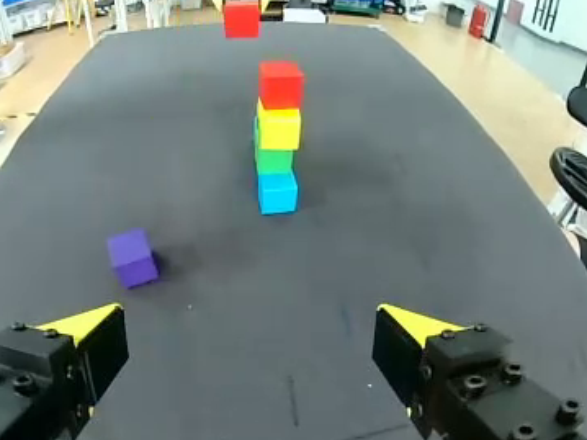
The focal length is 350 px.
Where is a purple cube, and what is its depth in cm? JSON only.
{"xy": [133, 257], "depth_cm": 23.4}
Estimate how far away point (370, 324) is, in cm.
22.9
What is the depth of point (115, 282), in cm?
25.2
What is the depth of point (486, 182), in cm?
34.6
